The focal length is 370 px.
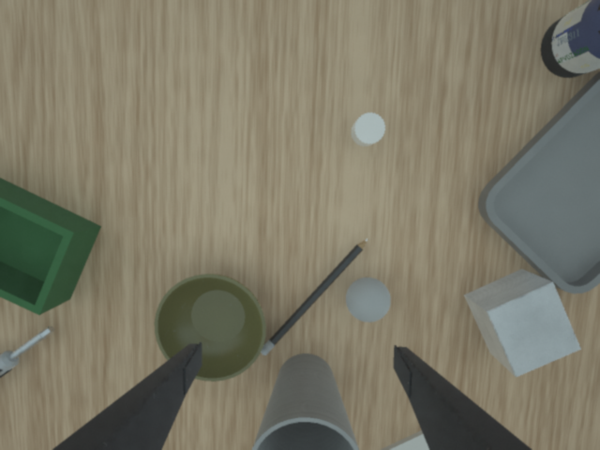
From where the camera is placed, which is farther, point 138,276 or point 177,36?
point 138,276

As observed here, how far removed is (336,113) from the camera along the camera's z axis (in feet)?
1.081

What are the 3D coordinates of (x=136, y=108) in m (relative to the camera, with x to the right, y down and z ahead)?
(-0.149, -0.106, 0.332)

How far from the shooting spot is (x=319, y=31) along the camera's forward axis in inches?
12.63

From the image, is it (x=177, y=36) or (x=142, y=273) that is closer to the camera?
(x=177, y=36)

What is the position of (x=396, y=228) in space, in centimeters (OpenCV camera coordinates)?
(9.0, 0.3, 34.2)

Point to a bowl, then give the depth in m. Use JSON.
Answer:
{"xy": [212, 324], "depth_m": 0.352}

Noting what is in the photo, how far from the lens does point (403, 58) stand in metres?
0.323

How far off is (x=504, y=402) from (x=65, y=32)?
21.24 inches

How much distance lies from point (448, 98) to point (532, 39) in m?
0.086

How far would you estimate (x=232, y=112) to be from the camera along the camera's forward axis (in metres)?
0.331

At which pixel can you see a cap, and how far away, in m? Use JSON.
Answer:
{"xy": [367, 129], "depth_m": 0.305}

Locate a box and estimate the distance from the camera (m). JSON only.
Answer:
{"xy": [522, 322], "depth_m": 0.304}

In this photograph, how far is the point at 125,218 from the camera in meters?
0.345

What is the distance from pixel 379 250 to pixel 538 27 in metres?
0.238

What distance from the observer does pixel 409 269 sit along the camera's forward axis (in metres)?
0.346

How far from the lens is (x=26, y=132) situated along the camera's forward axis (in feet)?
1.104

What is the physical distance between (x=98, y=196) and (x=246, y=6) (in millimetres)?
218

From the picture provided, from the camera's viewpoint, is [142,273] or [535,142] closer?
[535,142]

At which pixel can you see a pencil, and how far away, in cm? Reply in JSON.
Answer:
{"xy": [313, 297], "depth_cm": 34.4}

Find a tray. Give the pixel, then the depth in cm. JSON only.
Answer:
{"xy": [39, 248], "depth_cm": 34.7}

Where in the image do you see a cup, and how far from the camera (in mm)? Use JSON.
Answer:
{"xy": [306, 402], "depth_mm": 264}

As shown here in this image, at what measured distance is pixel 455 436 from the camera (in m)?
0.095
